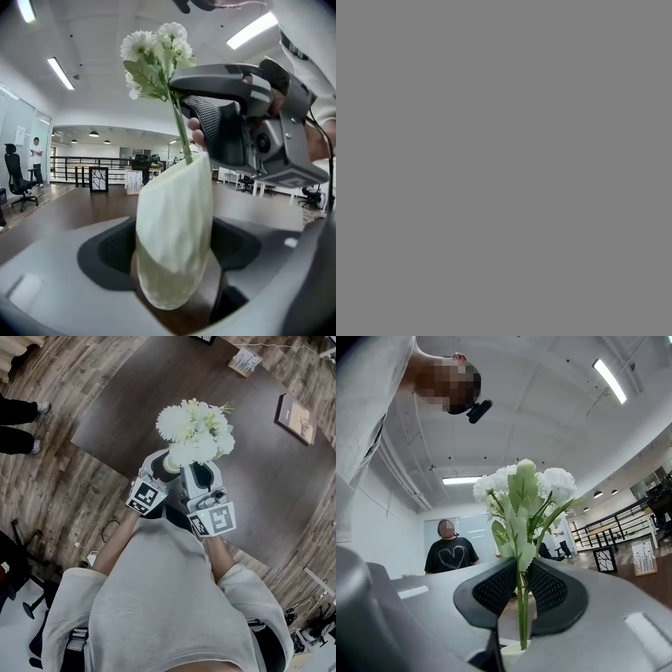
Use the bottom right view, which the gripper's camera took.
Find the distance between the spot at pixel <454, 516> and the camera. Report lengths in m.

Around 3.242 meters.

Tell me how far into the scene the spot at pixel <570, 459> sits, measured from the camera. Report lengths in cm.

Around 328.9 centimeters.

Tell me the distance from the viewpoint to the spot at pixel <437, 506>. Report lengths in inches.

Around 128.2 inches.

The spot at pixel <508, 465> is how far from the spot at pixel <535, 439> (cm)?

Around 121.9 centimeters.

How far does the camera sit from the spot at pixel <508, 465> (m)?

Around 3.356 meters.

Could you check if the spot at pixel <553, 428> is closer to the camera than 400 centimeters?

Yes.

